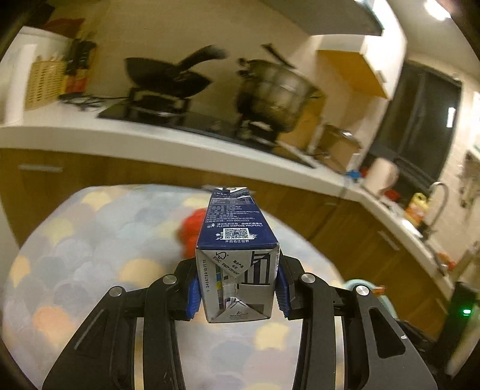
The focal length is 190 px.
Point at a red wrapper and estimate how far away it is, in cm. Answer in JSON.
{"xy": [192, 231], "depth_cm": 25.0}
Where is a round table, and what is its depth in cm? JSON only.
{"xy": [89, 255], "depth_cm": 17.1}
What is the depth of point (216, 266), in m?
0.080
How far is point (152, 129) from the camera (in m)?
0.334
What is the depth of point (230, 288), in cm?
8.4
